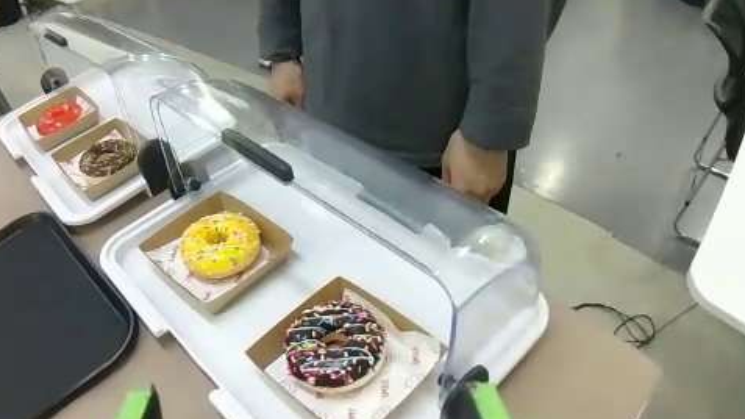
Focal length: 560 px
Question: Is the yellow donut narrow enough relative to a 70 mm gripper opening? Yes or no?
Answer: no

Question: If the robot picked up the black tray near (19, 325), would it need to carry it left or right to reach the yellow donut?
Answer: right

Question: To put the yellow donut at the black tray near (19, 325), which way in the frame must it move? Answer with up or down.
Answer: down

